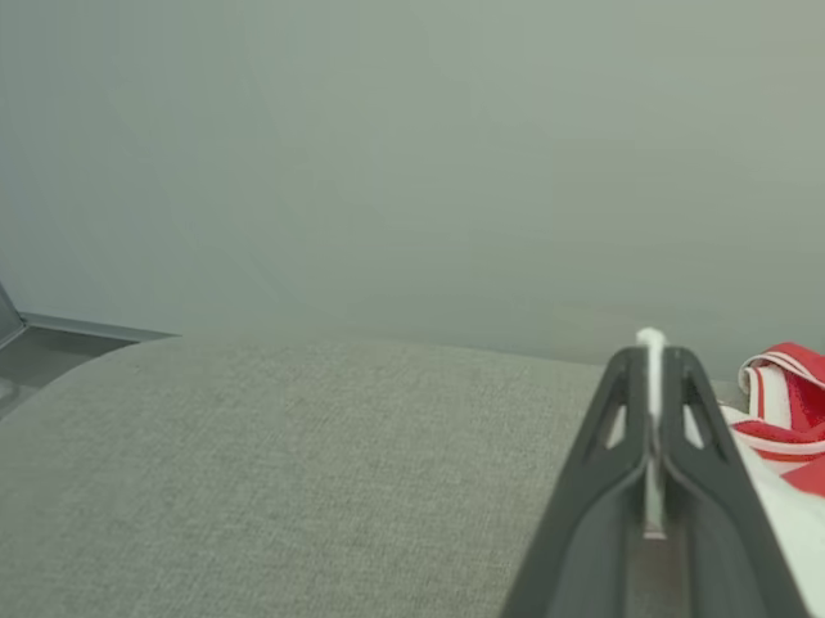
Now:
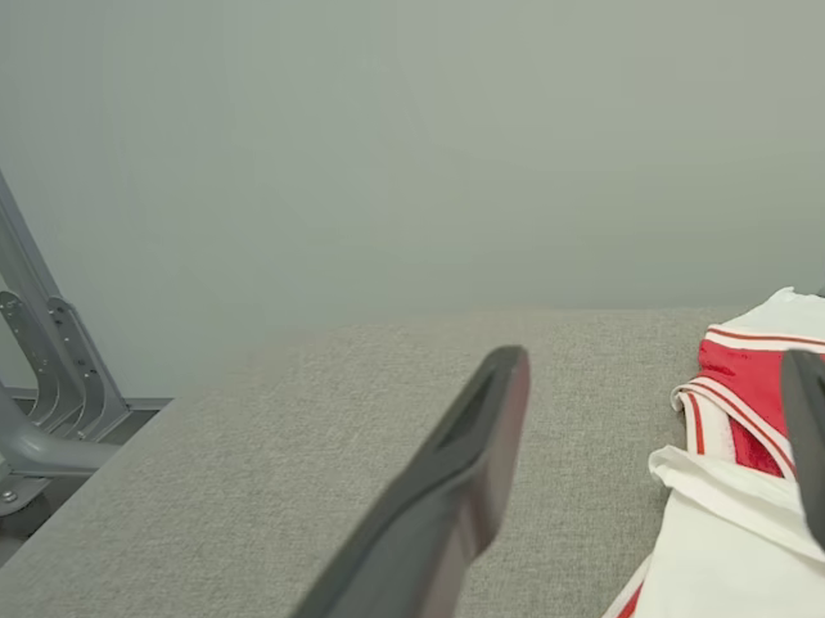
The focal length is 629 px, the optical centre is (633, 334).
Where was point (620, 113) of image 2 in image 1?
[648, 70]
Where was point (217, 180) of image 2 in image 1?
[118, 75]
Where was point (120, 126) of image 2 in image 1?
out of view
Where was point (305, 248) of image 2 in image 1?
[229, 175]
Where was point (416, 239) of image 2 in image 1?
[370, 186]
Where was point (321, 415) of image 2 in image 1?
[143, 561]
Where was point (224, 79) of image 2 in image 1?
out of view
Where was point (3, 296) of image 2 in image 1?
out of view
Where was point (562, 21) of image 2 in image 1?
out of view
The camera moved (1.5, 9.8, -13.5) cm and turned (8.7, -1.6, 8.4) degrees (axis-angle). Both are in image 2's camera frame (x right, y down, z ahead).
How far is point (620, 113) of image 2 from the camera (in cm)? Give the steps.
Match in image 1: (648, 70)
Lens distortion: small
Without the rotation = (648, 70) rotated by (-8.7, 1.6, -8.4) degrees = (634, 175)
Disparity in y = 175 − 113 = 62 px
Pixels from centre = 175 − 334 = -159 px
Depth = (focal length × move down − pixels from centre × move ahead) ÷ disparity = (629 × 9.8 − (-159) × (-13.5)) ÷ 62 = (6164.2 − 2146.5) ÷ 62 = 4017.7 ÷ 62 = 64.8 cm
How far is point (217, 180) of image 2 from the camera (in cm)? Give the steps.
Match in image 1: (118, 75)
Lens distortion: too large to triangulate
Depth ≈ 70.3 cm
